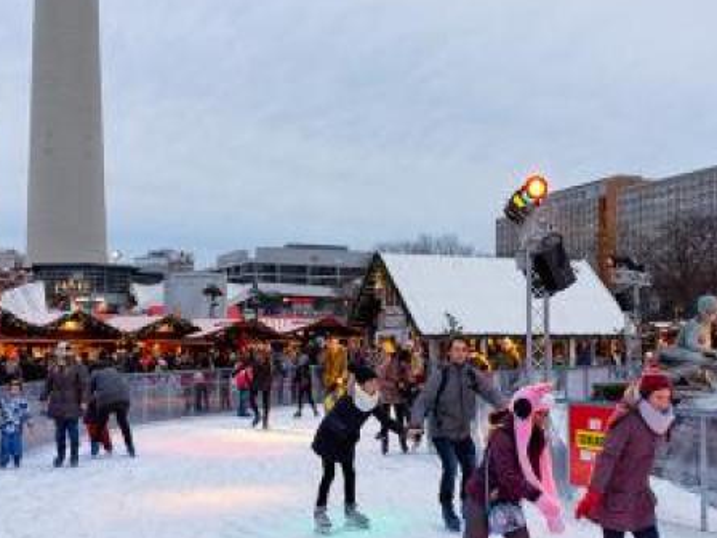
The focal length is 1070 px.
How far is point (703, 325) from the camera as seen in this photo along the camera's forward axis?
54.2 ft

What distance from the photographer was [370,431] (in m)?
19.6

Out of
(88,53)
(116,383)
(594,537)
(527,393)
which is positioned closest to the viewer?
(527,393)

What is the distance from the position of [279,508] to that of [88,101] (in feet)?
183

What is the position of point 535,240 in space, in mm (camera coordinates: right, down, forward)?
(1953, -308, 11735)

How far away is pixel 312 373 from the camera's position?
82.8ft

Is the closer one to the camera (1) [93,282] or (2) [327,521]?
(2) [327,521]

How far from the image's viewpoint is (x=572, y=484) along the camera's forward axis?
36.9 ft

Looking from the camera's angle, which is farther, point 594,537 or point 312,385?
point 312,385

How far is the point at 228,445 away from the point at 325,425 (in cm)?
801

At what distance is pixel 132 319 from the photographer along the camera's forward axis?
123 ft

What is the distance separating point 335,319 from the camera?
37.9 metres

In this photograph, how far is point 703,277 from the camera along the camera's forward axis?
219ft

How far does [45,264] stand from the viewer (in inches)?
2587

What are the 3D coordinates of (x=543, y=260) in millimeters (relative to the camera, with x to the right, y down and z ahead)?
(2029, -95, 11659)

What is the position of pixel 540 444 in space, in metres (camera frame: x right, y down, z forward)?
(1.07, 1.03, 6.23)

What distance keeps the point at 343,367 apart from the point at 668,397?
13985 millimetres

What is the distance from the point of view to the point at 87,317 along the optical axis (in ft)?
107

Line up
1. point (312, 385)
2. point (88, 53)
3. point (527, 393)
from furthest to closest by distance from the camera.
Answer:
point (88, 53)
point (312, 385)
point (527, 393)

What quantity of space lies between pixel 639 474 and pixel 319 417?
1757 centimetres

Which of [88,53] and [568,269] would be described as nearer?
[568,269]

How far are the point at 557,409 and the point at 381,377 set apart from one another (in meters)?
4.13

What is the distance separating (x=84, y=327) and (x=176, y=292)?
1005 inches
